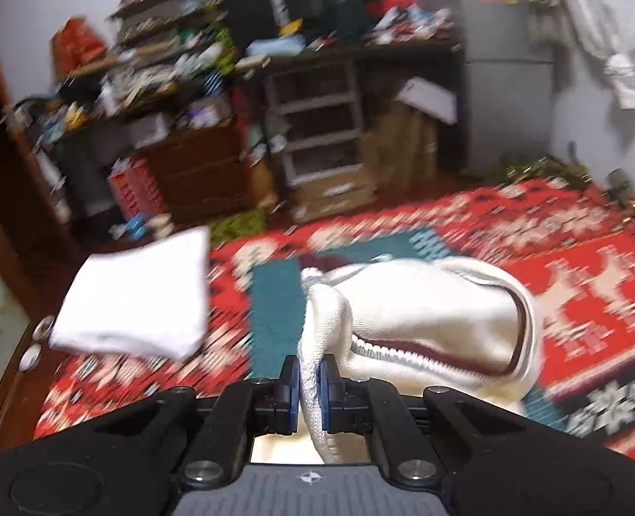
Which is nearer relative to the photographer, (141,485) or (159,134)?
(141,485)

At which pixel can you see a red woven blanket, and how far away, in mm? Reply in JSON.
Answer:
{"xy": [605, 310], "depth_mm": 359}

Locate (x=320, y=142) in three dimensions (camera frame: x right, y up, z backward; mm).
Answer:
(16, 639, -1945)

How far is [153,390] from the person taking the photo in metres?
0.389

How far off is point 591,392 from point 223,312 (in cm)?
47.4

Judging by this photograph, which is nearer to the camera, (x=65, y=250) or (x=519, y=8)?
(x=519, y=8)

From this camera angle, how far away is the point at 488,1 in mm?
1202

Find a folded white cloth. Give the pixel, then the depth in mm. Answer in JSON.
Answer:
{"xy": [136, 301], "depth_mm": 479}

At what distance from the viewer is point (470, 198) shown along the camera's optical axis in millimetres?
623

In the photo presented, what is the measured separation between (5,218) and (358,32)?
263.2 cm

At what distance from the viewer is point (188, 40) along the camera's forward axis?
1.611 m

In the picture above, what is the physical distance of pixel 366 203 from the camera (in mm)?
1716

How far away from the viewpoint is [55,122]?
1613mm

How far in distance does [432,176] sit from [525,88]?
710 millimetres

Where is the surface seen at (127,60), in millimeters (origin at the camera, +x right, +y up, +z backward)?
(-1022, 1093, -1566)

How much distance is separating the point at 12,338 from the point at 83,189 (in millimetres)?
1238

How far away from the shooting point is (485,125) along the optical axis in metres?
1.562

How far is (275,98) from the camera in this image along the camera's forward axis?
1.806 m

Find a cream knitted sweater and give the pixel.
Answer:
[429, 310]

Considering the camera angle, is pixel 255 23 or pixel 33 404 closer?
pixel 33 404
